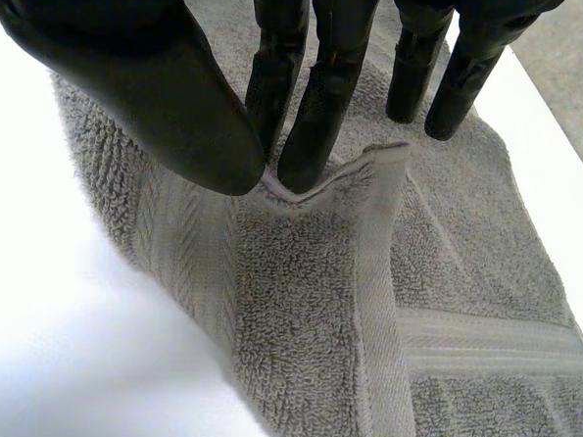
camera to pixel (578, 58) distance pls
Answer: The camera is 26.0in from pixel (578, 58).
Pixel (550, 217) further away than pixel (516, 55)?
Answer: no
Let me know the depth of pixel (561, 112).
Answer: The depth is 26.2in.
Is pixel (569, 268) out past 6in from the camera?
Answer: yes
